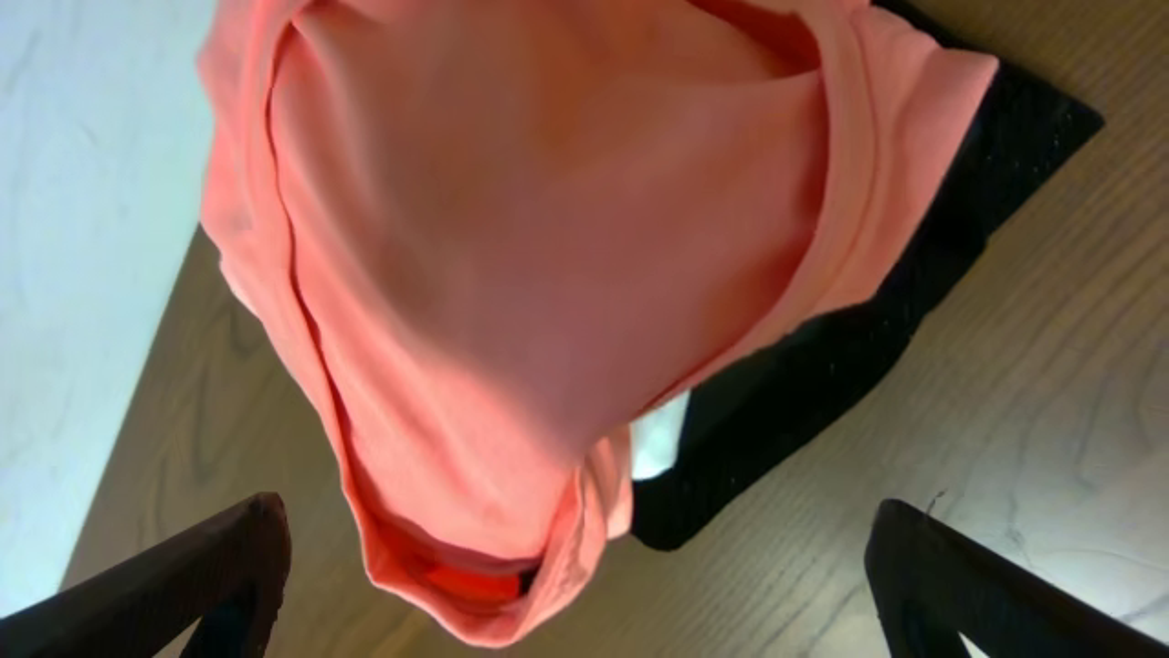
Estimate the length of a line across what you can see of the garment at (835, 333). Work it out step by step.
Real size: about 28.8 cm
Edges: (640, 540), (1062, 94)
Size in the image = sqrt((1062 - 640)^2 + (540 - 94)^2) = 614 px
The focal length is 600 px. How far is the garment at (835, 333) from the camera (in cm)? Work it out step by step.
Depth = focal length * real size / size in the image = 600 * 28.8 / 614 = 28.1 cm
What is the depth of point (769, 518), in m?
0.31
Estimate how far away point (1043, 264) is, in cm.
24.5
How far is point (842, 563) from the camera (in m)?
0.30
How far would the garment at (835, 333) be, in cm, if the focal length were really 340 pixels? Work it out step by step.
Depth = focal length * real size / size in the image = 340 * 28.8 / 614 = 15.9 cm
